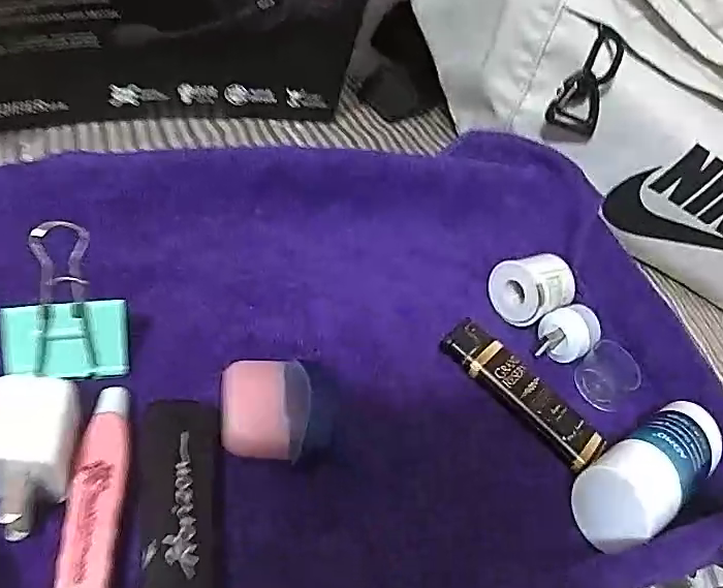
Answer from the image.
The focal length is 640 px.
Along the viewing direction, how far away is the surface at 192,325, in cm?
23.2
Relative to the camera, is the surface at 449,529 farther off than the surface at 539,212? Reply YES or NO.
NO.
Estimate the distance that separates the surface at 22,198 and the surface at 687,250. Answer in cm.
36.6
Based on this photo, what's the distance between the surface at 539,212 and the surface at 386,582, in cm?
22.4
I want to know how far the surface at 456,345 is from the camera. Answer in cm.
25.5
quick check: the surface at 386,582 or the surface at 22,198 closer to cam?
surface at 386,582
